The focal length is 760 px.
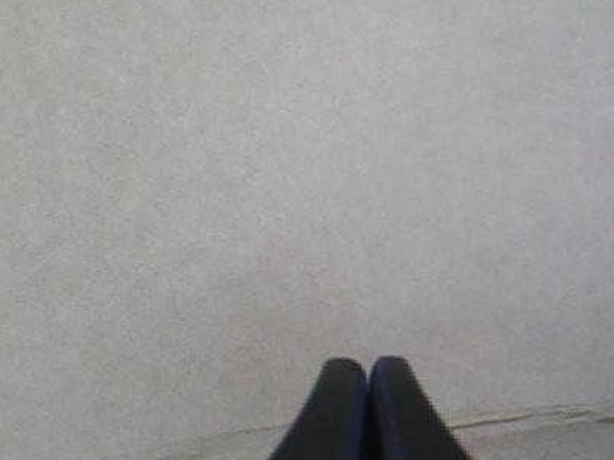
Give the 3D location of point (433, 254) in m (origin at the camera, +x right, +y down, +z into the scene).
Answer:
(0.030, 0.006, 0.181)

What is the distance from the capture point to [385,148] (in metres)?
0.18

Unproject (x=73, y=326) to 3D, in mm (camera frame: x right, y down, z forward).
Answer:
(-58, 24, 195)

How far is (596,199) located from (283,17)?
8.7 cm

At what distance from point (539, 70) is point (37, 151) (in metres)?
0.13

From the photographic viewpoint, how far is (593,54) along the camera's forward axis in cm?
17.6

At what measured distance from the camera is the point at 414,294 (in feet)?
0.60

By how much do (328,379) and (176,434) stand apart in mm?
92

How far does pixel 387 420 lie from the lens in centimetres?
9.7

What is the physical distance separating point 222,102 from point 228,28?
0.061ft

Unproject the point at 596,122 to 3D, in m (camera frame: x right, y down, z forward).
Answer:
(0.068, -0.025, 0.175)

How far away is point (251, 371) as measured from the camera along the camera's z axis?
187 millimetres

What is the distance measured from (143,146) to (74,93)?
0.02m

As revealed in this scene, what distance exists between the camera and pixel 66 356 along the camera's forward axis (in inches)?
7.68

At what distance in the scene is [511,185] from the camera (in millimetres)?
178

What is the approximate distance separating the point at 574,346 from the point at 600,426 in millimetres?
19

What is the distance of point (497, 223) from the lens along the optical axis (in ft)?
0.59

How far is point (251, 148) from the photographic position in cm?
18.9
